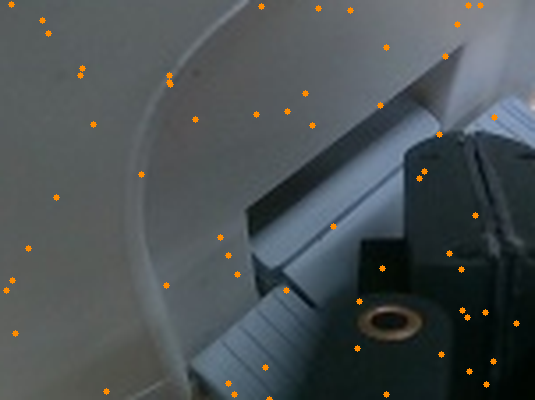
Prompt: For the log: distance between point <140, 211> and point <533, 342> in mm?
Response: 40

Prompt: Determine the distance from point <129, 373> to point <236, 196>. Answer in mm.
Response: 23

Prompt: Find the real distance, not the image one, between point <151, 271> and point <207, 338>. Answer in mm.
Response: 19

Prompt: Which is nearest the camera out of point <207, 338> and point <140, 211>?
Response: point <140, 211>

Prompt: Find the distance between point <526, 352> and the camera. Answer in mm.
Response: 75

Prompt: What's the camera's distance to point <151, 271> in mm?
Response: 74

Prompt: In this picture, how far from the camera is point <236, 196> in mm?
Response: 80

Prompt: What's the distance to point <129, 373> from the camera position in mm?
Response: 88

